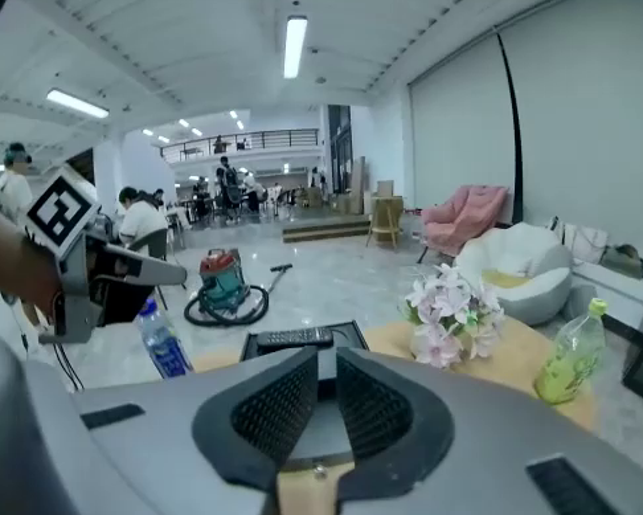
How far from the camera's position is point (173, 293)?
1.809m

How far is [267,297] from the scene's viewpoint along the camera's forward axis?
1.554 m

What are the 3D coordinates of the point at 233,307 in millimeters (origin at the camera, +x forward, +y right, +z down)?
(1471, -685, 395)

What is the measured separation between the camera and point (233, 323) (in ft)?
4.268

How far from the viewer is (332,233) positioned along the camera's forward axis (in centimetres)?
358.0

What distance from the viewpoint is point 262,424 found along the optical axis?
0.068m

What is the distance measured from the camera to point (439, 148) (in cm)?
223.4

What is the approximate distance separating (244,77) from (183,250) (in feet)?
10.825

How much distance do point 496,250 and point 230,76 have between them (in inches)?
162.00

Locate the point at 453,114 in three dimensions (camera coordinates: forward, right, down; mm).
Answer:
(1847, 1618, -1746)

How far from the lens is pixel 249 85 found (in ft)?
8.767

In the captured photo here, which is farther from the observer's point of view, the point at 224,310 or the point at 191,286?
the point at 191,286

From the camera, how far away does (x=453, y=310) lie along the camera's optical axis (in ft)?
1.004

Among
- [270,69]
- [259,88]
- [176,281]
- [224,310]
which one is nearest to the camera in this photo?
[176,281]

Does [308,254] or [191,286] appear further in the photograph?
[308,254]

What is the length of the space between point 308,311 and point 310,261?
107.4 centimetres

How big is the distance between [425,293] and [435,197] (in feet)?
8.918

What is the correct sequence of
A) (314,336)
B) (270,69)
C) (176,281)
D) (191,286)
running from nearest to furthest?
(176,281) → (314,336) → (191,286) → (270,69)

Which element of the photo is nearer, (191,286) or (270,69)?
(191,286)

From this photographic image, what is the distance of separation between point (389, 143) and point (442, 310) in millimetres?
3582

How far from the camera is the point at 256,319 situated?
136.2 centimetres

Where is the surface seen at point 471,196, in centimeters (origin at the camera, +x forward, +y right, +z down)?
(177.0, 159.9, -63.8)

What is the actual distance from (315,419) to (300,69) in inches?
152.64
